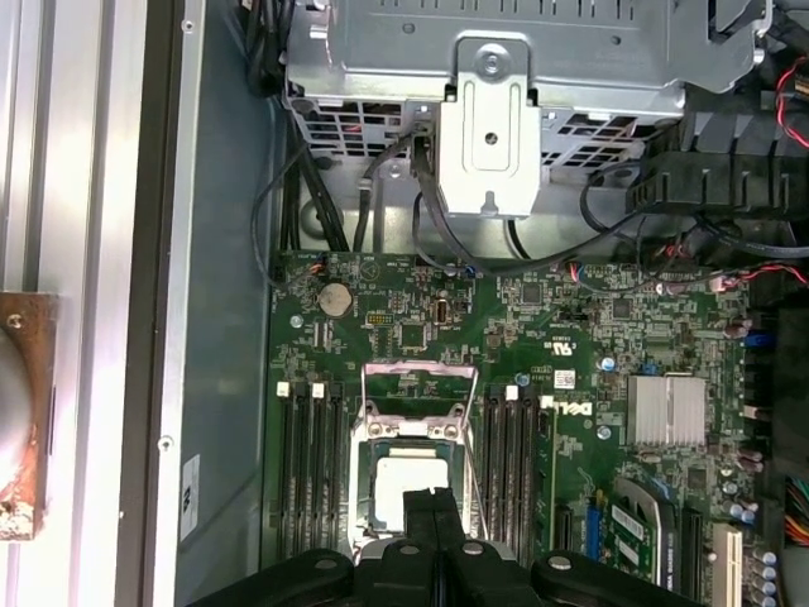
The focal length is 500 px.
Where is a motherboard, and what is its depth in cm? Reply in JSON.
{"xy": [574, 410], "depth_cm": 31.4}
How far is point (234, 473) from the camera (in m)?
0.255
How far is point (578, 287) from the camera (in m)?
0.317
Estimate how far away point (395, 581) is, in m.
0.093
